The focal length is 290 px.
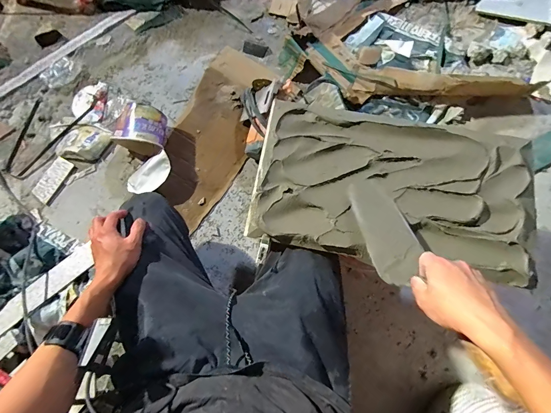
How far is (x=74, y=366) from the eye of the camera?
40.9cm

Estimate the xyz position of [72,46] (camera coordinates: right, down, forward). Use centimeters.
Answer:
(-68.7, -54.5, 99.6)

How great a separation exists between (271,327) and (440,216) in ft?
1.20

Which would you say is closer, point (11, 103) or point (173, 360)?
point (173, 360)

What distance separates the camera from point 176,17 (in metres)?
1.02

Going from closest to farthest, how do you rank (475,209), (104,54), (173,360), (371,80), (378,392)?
(173,360) < (475,209) < (378,392) < (371,80) < (104,54)

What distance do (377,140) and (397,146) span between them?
0.127 feet

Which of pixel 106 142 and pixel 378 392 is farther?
pixel 106 142

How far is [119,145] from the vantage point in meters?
0.90

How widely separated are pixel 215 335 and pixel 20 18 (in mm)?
1284

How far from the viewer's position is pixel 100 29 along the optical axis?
1.01 m

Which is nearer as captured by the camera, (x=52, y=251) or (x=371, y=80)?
(x=52, y=251)

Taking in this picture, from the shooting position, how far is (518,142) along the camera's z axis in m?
0.58

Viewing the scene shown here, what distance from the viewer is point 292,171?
1.876 feet

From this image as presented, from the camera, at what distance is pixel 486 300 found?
1.089ft

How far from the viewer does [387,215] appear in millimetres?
540

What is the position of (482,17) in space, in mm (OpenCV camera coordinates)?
(690, -633, 982)

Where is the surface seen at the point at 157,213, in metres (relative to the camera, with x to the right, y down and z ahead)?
(-0.255, 0.015, 0.633)

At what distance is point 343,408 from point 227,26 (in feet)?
3.62

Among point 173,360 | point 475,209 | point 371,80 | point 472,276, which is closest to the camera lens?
point 472,276

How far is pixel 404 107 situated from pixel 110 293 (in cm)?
90.5

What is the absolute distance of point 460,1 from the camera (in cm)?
98.9

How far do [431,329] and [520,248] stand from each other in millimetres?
332
